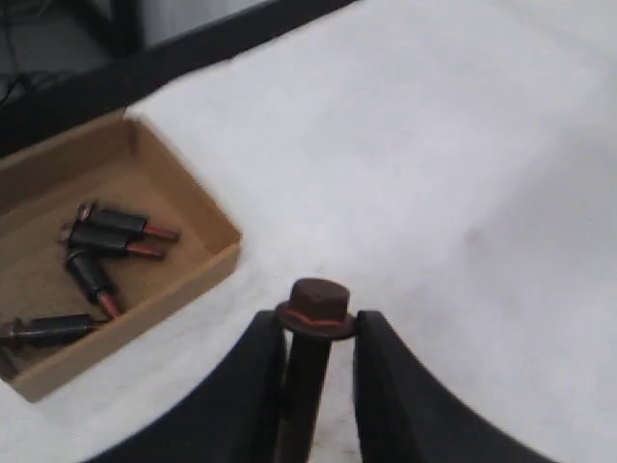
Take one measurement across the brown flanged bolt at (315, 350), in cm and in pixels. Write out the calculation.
Actual span: about 3.5 cm
Endpoints: (315, 279), (315, 427)
Span in pixels = 427 - 279 = 148 px
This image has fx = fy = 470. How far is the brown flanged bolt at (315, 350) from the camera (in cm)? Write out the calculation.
Depth = focal length * actual span / span in pixels = 470 * 3.5 / 148 = 11.1 cm
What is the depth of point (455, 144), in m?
0.468
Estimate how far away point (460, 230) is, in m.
0.413
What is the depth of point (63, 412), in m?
0.289
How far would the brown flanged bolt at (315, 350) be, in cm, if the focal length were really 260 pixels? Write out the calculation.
Depth = focal length * actual span / span in pixels = 260 * 3.5 / 148 = 6.1 cm
